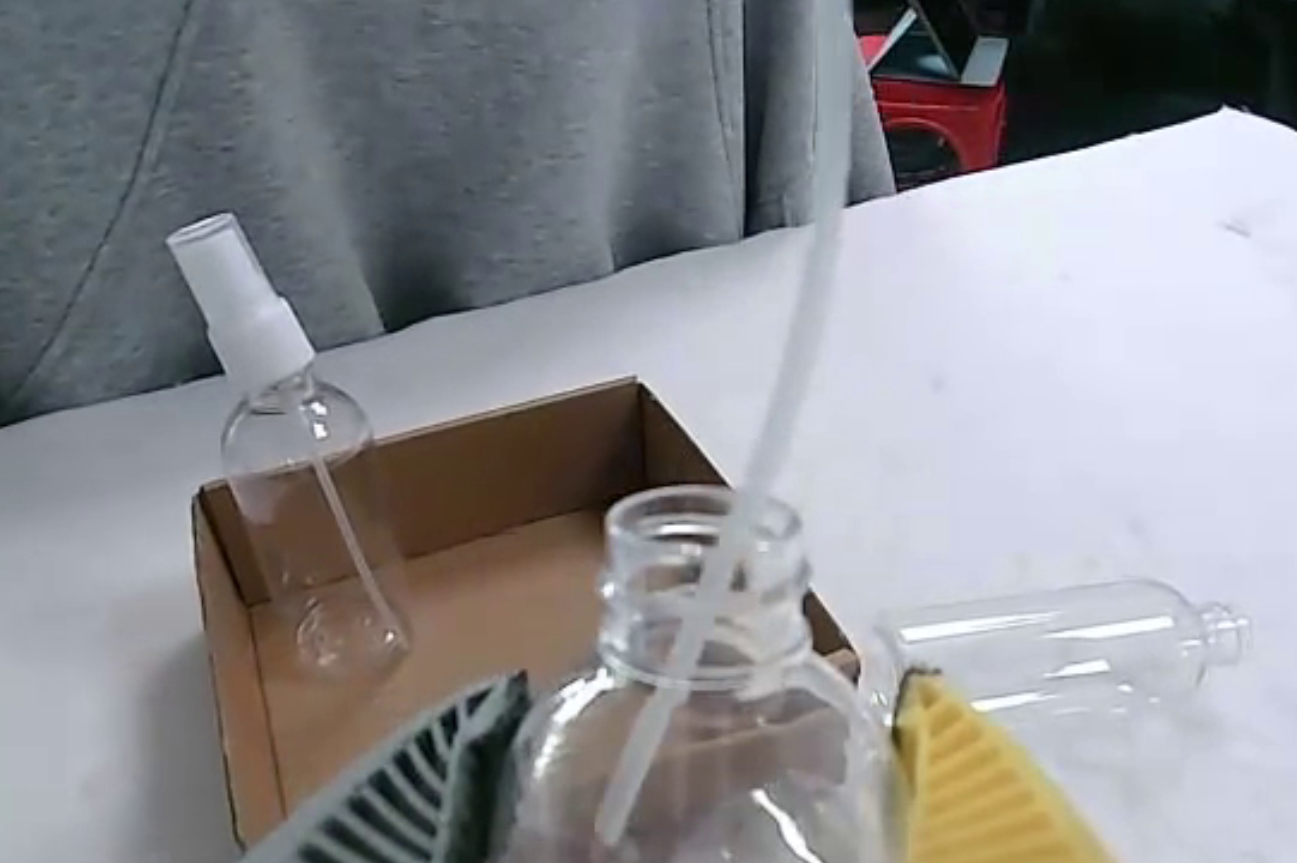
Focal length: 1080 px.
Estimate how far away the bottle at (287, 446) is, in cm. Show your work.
True span ≈ 4.6 cm
Edges: (223, 463), (367, 427)
Apparent span = √((367 - 223)² + (463 - 427)²) = 148 px
Distance from the camera = focal length · true span / apparent span = 1080 · 4.6 / 148 = 33.6 cm
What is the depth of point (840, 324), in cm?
54.2
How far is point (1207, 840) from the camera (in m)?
0.306
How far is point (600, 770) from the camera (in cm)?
10.8
